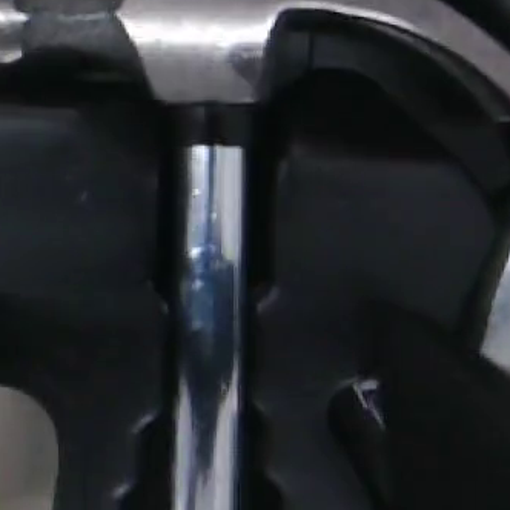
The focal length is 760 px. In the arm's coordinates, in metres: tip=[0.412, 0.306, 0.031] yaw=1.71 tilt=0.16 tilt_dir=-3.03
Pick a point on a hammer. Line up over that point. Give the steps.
Hammer: pixel (206, 60)
Spot straight below the gripper: (175, 371)
Error right in the picture: about 0.003 m
Error up in the picture: about 0.050 m
Picture right, in the arm's axes = (cos(yaw), sin(yaw)) = (cos(1.71), sin(1.71)) = (-0.139, 0.990)
Picture up, in the arm's axes = (-sin(yaw), cos(yaw)) = (-0.990, -0.139)
Move = error right * picture right + error up * picture up = 0.003 * (-0.139, 0.990) + 0.050 * (-0.990, -0.139) = (-0.050, -0.004) m
New position = tip + move = (0.412, 0.306) + (-0.050, -0.004) = (0.362, 0.302) m
Distance to move = sqrt((-0.050)^2 + (-0.004)^2) = 0.050 m
Lined up already (within 0.02 m)? 0.050 >= 0.02, so no
